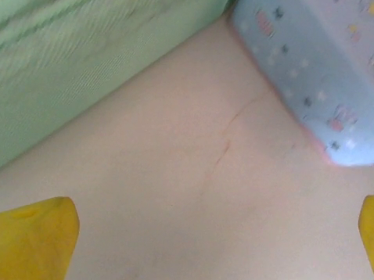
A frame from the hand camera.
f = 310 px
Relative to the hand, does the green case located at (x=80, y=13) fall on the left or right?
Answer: left
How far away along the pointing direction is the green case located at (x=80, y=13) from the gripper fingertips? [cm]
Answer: about 2.9 centimetres
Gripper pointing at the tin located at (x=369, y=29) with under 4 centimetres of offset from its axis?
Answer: no
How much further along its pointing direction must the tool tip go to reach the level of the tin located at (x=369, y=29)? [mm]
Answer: about 72 millimetres
